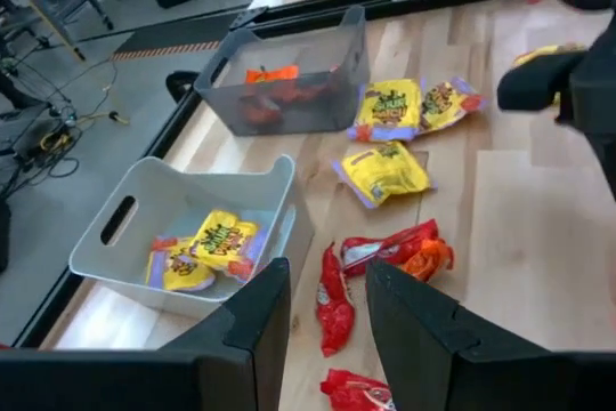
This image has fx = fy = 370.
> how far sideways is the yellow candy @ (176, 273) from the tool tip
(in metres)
left 0.130 m
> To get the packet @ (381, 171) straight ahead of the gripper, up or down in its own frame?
down
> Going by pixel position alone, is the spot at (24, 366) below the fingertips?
yes
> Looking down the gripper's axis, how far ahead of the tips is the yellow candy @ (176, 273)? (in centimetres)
22.7 cm
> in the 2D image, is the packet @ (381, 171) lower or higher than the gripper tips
higher
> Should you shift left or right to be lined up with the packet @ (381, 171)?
right
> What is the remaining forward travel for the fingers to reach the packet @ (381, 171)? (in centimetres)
24.4 cm
